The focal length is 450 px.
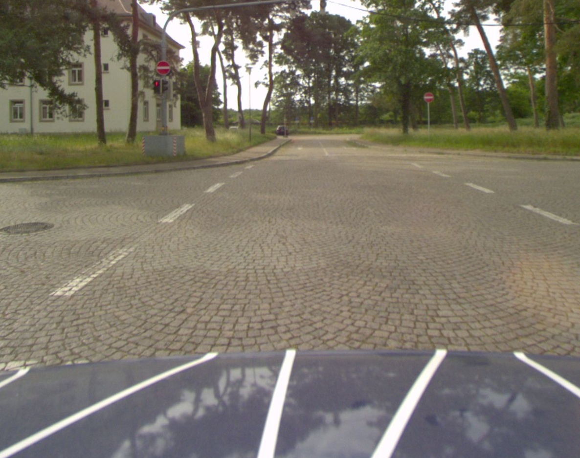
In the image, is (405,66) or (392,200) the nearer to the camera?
(392,200)

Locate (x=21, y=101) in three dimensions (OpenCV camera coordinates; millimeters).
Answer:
(-26156, -12333, 41819)

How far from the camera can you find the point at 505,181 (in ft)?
39.2

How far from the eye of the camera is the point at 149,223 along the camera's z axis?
7.67 meters

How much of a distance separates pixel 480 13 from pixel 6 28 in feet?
99.6

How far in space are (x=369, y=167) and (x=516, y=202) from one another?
701 centimetres

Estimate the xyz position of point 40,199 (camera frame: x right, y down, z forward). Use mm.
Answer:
(-5703, -706, 10299)

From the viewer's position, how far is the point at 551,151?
20.3m

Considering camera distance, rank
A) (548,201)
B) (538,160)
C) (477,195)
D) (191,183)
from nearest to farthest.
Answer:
(548,201) < (477,195) < (191,183) < (538,160)

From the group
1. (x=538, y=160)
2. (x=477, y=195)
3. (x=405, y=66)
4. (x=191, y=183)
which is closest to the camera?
(x=477, y=195)

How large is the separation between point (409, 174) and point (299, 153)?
38.3 ft

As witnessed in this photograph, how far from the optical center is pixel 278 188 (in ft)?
37.0

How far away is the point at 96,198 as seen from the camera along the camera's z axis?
10101mm

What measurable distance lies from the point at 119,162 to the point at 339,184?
32.0 ft

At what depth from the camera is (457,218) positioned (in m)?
7.59

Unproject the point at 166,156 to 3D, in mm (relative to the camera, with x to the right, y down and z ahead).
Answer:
(-5160, -3044, 18402)

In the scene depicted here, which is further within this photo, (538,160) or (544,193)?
(538,160)

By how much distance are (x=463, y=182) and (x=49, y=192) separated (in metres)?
10.7

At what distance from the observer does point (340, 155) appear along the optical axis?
872 inches

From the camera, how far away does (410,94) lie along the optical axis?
3096 cm

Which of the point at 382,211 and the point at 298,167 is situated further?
the point at 298,167

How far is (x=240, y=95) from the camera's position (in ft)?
172

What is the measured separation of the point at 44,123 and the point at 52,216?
1570 inches
